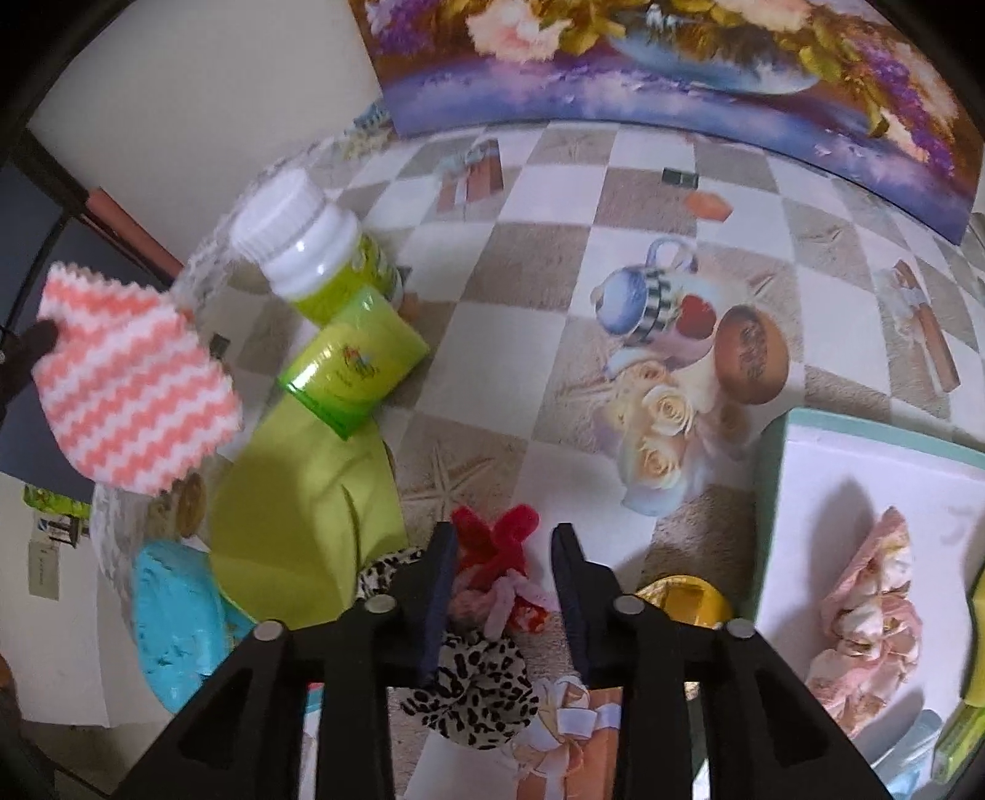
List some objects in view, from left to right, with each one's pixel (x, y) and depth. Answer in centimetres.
1. green cloth: [295, 520]; 18.5 cm
2. white plastic bottle: [314, 253]; 14.5 cm
3. green soap packet: [366, 349]; 16.6 cm
4. black spotted scrunchie: [481, 695]; 10.5 cm

